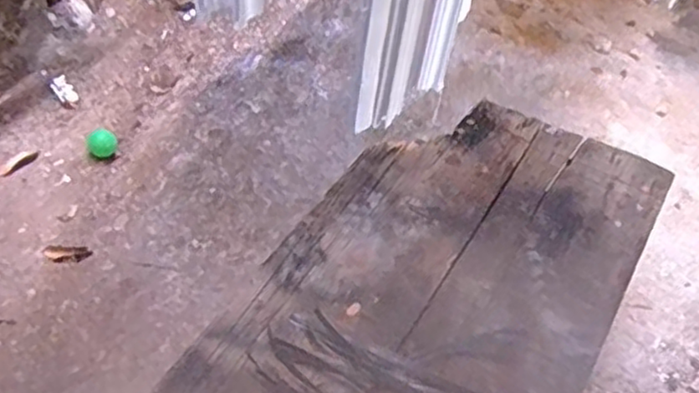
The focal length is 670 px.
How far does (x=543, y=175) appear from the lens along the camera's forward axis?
89.5cm

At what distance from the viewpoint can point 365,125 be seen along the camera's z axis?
1542mm

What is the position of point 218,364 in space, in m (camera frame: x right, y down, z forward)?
(-0.134, 0.173, 0.690)

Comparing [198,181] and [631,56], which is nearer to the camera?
[198,181]

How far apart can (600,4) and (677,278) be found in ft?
3.47

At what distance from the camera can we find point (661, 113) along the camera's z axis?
1799 mm

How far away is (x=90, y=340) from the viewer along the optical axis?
4.123 ft

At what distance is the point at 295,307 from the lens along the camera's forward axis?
2.421ft

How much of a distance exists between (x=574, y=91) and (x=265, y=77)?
84.0 cm

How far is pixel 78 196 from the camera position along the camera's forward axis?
58.69 inches

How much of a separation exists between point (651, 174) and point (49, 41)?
143.9 cm

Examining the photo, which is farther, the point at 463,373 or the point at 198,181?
the point at 198,181

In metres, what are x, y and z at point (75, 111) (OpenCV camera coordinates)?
(-0.658, -0.204, 1.615)

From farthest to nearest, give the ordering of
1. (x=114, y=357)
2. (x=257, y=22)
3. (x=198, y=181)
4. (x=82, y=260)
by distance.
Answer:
(x=257, y=22)
(x=198, y=181)
(x=82, y=260)
(x=114, y=357)

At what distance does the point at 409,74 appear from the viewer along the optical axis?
59.13 inches

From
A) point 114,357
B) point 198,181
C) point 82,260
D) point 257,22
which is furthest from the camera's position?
point 257,22

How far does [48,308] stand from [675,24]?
190.4 centimetres

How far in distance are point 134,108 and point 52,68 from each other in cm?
26.4

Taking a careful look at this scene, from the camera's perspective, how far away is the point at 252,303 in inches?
29.13

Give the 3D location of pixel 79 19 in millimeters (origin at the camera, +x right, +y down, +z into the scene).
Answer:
(-692, -454, 1726)

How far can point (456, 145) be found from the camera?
0.92 metres

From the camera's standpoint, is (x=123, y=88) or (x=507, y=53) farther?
(x=507, y=53)

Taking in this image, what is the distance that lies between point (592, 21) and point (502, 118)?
50.84 inches
